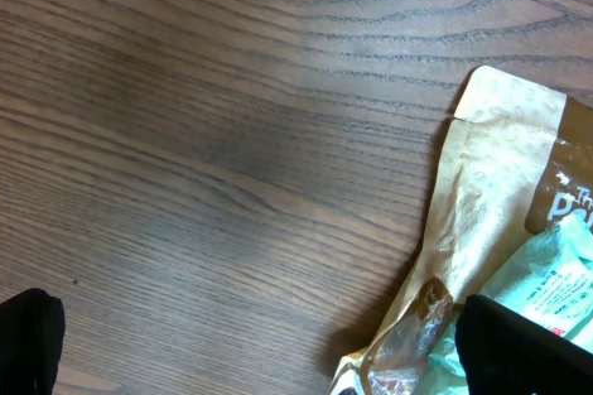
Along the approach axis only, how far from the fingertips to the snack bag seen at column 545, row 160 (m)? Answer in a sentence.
The remaining forward travel before the fingers are even with the snack bag seen at column 545, row 160 is 0.10 m.
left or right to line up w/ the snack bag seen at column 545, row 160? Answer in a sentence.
Relative to my fingers, the snack bag seen at column 545, row 160 is on my right.
